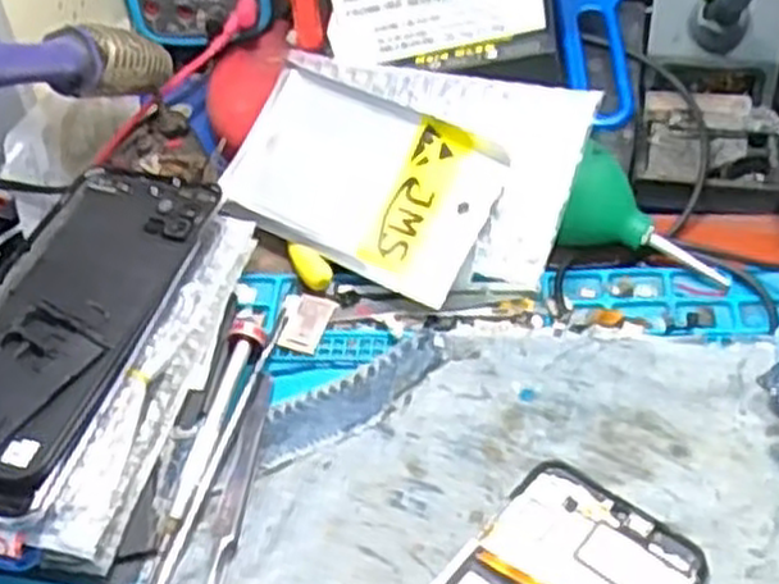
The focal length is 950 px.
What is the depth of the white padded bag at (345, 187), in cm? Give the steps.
Endpoints: (250, 127), (477, 237)
Real size ≈ 12.0 cm
Size in the image = √((477 − 250)² + (237 − 127)²) = 252 px
Distance from the camera = focal length × real size ÷ size in the image = 950 × 12.0 ÷ 252 = 45.2 cm
